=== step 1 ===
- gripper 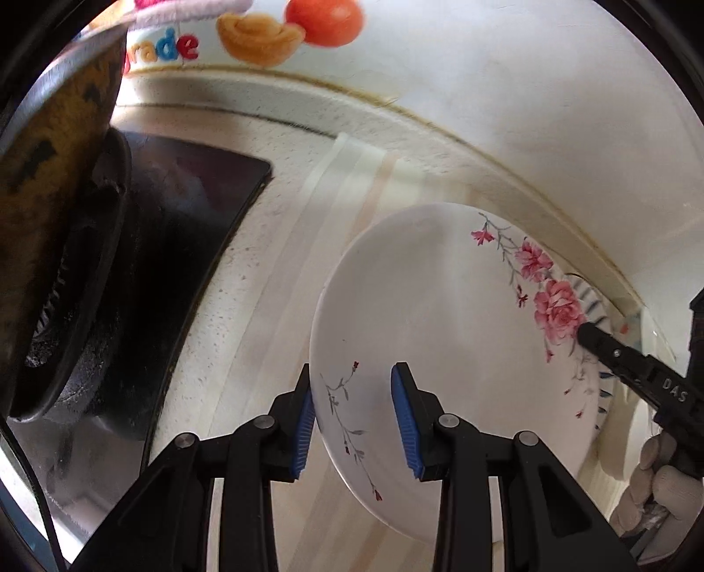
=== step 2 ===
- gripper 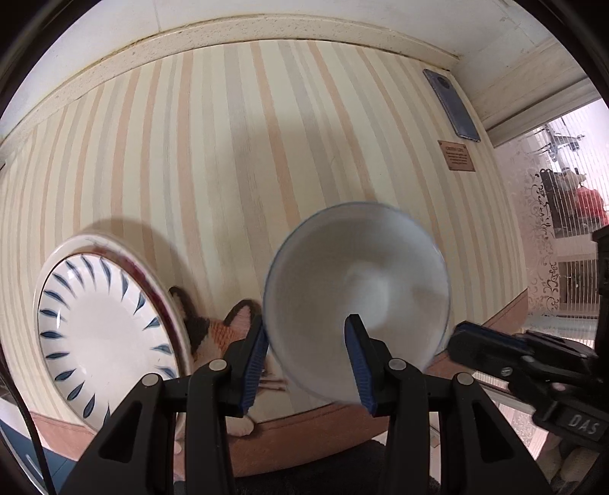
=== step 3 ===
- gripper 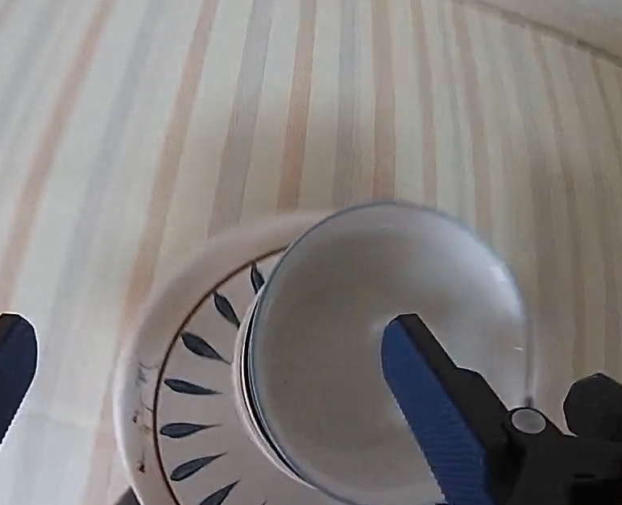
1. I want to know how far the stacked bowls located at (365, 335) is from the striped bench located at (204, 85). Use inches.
Around 9.4 inches.
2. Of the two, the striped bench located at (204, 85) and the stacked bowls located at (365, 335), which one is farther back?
Looks like the striped bench.
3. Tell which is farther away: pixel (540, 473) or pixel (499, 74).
Pixel (499, 74) is the more distant one.
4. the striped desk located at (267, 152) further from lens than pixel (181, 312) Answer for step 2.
yes
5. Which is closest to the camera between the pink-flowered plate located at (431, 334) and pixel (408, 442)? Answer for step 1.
That would be pixel (408, 442).
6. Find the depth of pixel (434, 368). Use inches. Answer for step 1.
Somewhere near 6.4 inches.
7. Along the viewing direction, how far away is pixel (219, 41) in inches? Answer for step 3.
Roughly 14.5 inches from the viewpoint.
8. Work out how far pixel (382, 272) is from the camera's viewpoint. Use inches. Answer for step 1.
Approximately 5.9 inches.
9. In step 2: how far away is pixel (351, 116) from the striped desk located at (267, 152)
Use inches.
Roughly 4.8 inches.
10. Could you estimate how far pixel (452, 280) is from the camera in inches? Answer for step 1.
That's 6.8 inches.
